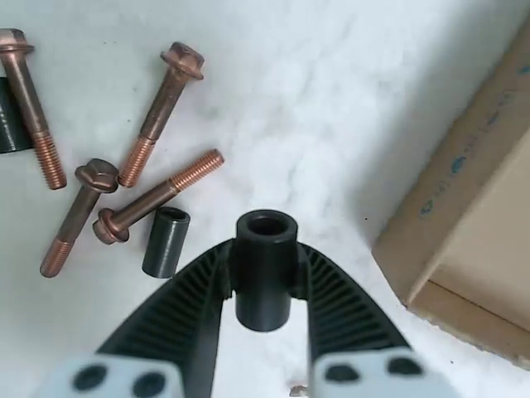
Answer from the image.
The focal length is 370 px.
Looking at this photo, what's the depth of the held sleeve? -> 4.7 in
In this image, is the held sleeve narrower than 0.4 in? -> No
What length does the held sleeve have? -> 1.7 in
